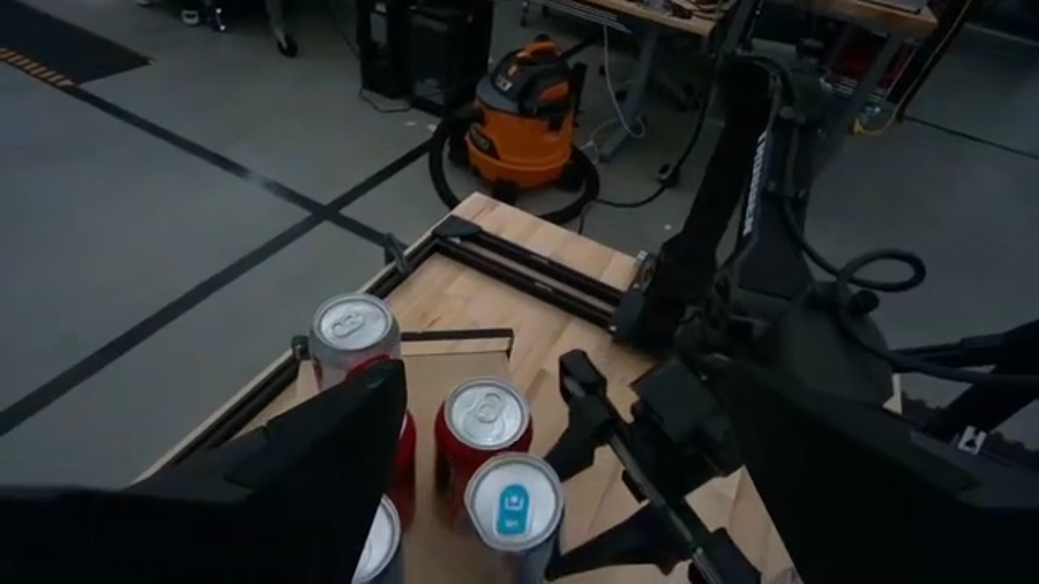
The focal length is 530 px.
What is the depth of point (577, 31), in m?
3.857
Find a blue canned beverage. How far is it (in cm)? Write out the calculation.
Location: (513, 492)
Endpoints: (471, 518), (562, 518)
Span in pixels = 562 - 471 = 91 px
Real span ≈ 4.8 cm
Depth = focal length × real span / span in pixels = 530 × 4.8 / 91 = 28.0 cm
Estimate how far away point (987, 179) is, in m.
3.211
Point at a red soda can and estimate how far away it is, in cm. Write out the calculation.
Location: (354, 330)
Endpoints: (310, 351), (391, 316)
Span in pixels = √((391 - 310)² + (351 - 316)²) = 88 px
Real span ≈ 6.1 cm
Depth = focal length × real span / span in pixels = 530 × 6.1 / 88 = 36.7 cm
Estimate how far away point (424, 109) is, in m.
2.945
